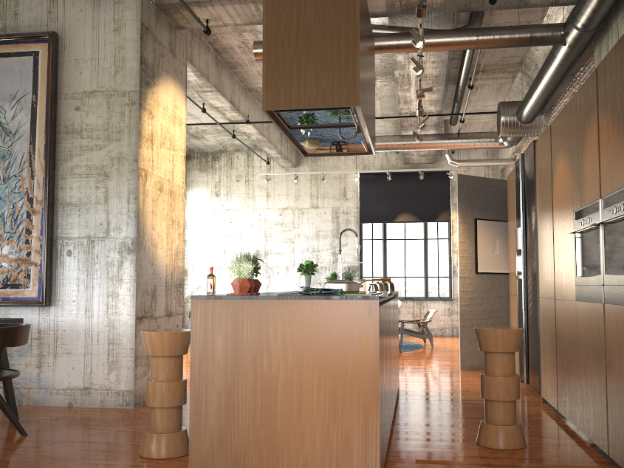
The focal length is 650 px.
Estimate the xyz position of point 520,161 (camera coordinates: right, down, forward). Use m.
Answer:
(2.71, -0.95, 8.52)

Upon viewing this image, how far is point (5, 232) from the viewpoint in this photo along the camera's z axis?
24.3ft

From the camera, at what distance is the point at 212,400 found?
427 cm

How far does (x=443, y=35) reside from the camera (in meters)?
8.02

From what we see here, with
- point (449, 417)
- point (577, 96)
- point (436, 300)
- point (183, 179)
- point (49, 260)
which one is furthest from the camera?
point (436, 300)

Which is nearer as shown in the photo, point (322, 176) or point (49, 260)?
point (49, 260)

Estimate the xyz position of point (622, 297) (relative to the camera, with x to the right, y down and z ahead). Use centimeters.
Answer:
(211, 43, 443)

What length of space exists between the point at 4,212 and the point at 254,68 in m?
5.79

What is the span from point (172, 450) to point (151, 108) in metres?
4.19

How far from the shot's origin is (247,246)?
18.5 meters

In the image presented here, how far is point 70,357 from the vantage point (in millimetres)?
7243

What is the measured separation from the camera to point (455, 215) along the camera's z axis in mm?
17682

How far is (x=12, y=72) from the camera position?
757 centimetres

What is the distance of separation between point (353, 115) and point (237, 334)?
1715 mm

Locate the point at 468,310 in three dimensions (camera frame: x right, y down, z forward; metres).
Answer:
(2.50, 1.22, 10.43)

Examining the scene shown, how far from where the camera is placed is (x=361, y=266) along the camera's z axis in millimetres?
18068

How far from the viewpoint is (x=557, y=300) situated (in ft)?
21.4

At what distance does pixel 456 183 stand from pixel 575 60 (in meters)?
8.84

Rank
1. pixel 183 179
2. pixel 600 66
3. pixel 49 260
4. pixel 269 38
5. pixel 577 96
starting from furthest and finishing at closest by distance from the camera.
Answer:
pixel 183 179
pixel 49 260
pixel 577 96
pixel 600 66
pixel 269 38

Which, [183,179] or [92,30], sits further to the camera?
[183,179]

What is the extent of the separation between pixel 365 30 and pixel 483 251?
21.5 feet

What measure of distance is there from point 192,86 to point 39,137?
13.1ft
